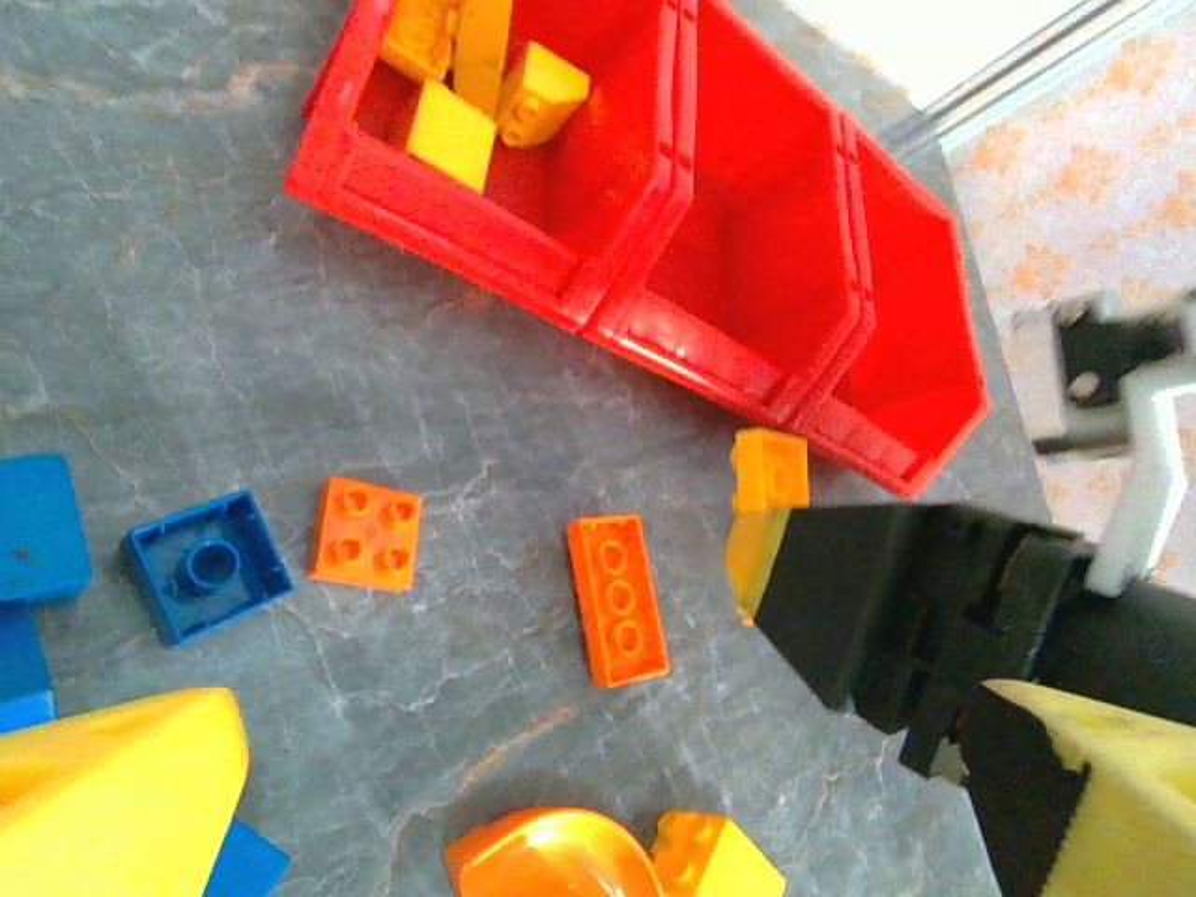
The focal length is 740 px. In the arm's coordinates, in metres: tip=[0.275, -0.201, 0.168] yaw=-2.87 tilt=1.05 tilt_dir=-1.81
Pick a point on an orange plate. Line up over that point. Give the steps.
Orange plate: pixel (537, 851)
Where the gripper would land: (242, 745)
Error right in the picture ≈ 0.094 m
Error up in the picture ≈ -0.031 m
Picture right, in the arm's axes = (cos(yaw), sin(yaw)) = (cos(-2.87), sin(-2.87)) = (-0.963, -0.268)
Picture up, in the arm's axes = (-sin(yaw), cos(yaw)) = (0.268, -0.963)
Move = error right × picture right + error up × picture up = 0.094 × (-0.963, -0.268) + (-0.031) × (0.268, -0.963) = (-0.099, 0.005) m
Goal = tip + move = (0.275, -0.201) + (-0.099, 0.005) = (0.176, -0.196) m
Length of the move = √((-0.099)² + 0.005²) = 0.099 m
Lined up already (within 0.02 m)? 0.099 ≥ 0.02, so no
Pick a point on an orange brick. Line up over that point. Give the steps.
Orange brick: pixel (608, 550)
Where the gripper would land: (242, 745)
Error right in the picture ≈ 0.126 m
Error up in the picture ≈ 0.075 m
Picture right, in the arm's axes = (cos(yaw), sin(yaw)) = (cos(-2.87), sin(-2.87)) = (-0.963, -0.268)
Picture up, in the arm's axes = (-sin(yaw), cos(yaw)) = (0.268, -0.963)
Move = error right × picture right + error up × picture up = 0.126 × (-0.963, -0.268) + 0.075 × (0.268, -0.963) = (-0.101, -0.106) m
Goal = tip + move = (0.275, -0.201) + (-0.101, -0.106) = (0.174, -0.307) m
Length of the move = √((-0.101)² + (-0.106)²) = 0.146 m
Lined up already (within 0.02 m)? 0.146 ≥ 0.02, so no
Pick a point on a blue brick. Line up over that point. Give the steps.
Blue brick: pixel (206, 561)
Where the gripper would land: (242, 745)
Error right in the picture ≈ -0.022 m
Error up in the picture ≈ 0.045 m
Picture right, in the arm's axes = (cos(yaw), sin(yaw)) = (cos(-2.87), sin(-2.87)) = (-0.963, -0.268)
Picture up, in the arm's axes = (-sin(yaw), cos(yaw)) = (0.268, -0.963)
Move = error right × picture right + error up × picture up = -0.022 × (-0.963, -0.268) + 0.045 × (0.268, -0.963) = (0.033, -0.037) m
Goal = tip + move = (0.275, -0.201) + (0.033, -0.037) = (0.308, -0.238) m
Length of the move = √(0.033² + (-0.037)²) = 0.050 m
Lined up already (within 0.02 m)? 0.050 ≥ 0.02, so no
